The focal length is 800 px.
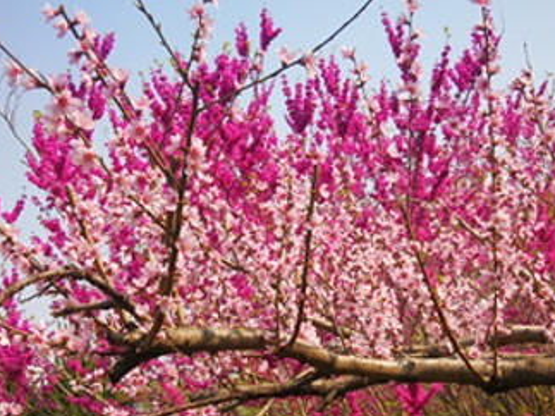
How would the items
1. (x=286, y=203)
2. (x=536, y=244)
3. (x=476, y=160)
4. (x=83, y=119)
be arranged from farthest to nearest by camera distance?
1. (x=476, y=160)
2. (x=536, y=244)
3. (x=286, y=203)
4. (x=83, y=119)

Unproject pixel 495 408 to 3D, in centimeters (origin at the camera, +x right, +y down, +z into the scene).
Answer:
(196, 179, 712)

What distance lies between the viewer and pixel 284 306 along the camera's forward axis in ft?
15.3

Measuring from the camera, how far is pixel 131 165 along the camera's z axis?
164 inches

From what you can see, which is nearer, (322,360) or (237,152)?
(322,360)

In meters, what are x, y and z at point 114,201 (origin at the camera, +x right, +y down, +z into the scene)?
(-0.88, -0.03, 4.33)

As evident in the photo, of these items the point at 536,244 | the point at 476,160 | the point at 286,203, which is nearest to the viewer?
the point at 286,203

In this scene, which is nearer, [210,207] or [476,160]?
[210,207]

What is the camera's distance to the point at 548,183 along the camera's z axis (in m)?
5.71

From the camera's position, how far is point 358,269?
6.02 m

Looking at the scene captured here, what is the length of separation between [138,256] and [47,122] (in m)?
2.07

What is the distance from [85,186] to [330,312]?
5.88 feet

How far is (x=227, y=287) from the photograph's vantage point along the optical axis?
5205 millimetres

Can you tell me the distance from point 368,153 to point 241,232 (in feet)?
3.26

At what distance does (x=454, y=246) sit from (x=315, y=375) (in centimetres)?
334

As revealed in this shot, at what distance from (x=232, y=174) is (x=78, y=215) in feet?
9.48

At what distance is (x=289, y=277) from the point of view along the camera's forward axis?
188 inches

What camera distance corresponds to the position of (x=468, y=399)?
6.60m

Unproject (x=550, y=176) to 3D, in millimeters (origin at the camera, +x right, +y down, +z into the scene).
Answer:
(1872, -217, 5414)

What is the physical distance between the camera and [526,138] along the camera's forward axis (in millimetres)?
7742

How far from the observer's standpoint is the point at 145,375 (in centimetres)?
555

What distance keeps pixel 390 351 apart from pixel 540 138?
50.6 inches
